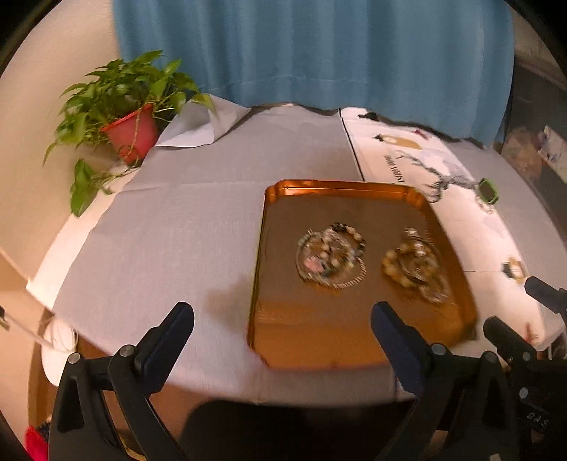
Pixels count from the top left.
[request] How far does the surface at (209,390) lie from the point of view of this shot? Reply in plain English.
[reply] About 165mm from the camera.
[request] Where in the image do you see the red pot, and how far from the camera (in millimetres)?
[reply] (130,131), 375mm
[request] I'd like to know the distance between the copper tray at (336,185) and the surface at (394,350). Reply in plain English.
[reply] 282mm
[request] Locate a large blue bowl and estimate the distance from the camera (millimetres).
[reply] I can't see the large blue bowl here.
